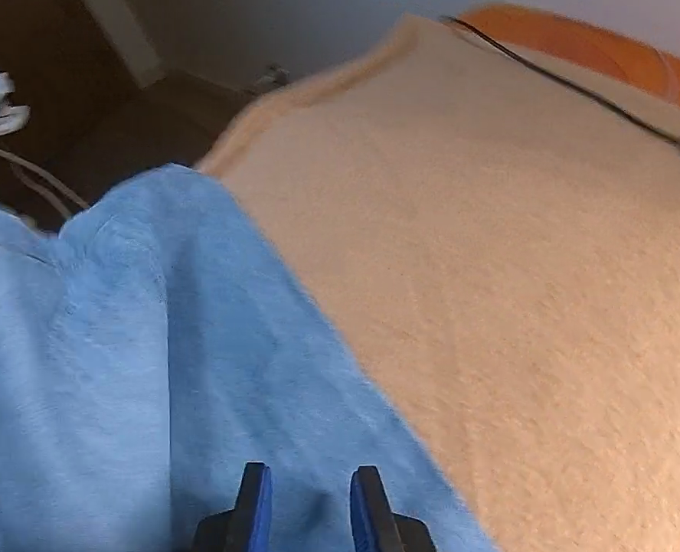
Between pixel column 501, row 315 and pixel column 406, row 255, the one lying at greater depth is pixel column 406, row 255.
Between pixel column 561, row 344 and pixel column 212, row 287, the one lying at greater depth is pixel column 212, row 287.
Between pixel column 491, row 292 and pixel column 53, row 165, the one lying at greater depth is pixel column 53, row 165.
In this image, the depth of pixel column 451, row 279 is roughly 186 mm.
